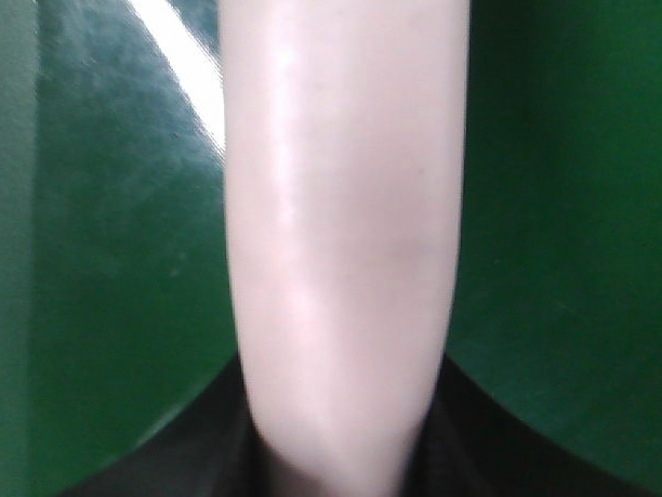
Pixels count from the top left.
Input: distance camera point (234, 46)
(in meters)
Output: Approx. 0.081 m
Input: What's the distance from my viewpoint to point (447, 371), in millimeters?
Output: Approx. 98 mm
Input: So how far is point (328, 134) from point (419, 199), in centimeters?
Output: Approx. 1.7 cm
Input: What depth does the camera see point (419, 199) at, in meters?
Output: Approx. 0.081 m
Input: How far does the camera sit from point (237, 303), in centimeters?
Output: Approx. 9.2 cm
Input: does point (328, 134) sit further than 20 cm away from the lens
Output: No
